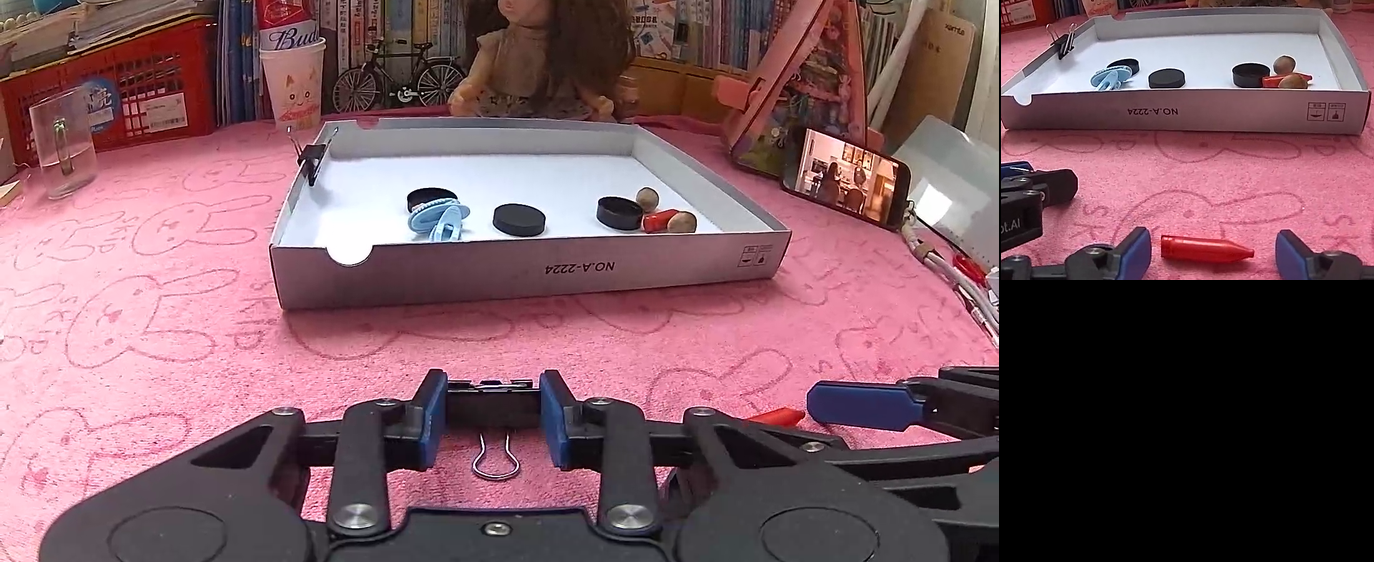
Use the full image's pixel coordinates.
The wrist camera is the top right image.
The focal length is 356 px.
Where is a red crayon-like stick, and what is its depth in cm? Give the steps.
Position in the image: (1207, 247)
Edge pixels: (1160, 246), (1254, 254)
Size in pixels = √((1254 - 1160)² + (254 - 246)²) = 94 px
True size ≈ 4.6 cm
Distance = focal length · true size / size in pixels = 356 · 4.6 / 94 = 17.4 cm
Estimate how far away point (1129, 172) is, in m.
0.226
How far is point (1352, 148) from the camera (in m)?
0.232
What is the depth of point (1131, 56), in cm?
38.7
